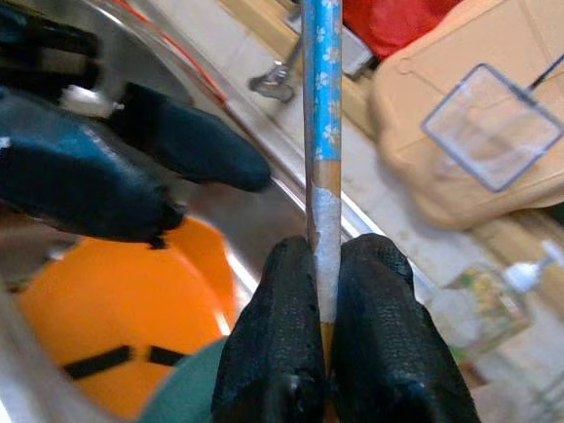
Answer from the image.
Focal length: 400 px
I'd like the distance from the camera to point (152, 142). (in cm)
17.5 cm

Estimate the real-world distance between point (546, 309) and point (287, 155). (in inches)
16.0 in

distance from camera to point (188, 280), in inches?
18.6 in

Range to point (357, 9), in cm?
61.2 cm

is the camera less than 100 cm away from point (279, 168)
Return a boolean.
True

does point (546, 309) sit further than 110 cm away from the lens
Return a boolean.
False

